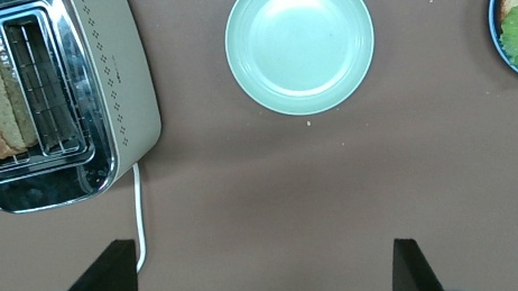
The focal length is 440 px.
Suppose a robot must pull the toaster at (59, 25), not push it, so it ends up further off-centre in the image. Which side of the toaster at (59, 25) should the gripper hold, left or right? Answer in JSON. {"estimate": "left"}
If the image is split into two equal columns numbered 0 and 1 from the right, which holds the toaster at (59, 25), column 1 or column 0? Answer in JSON. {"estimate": "column 1"}
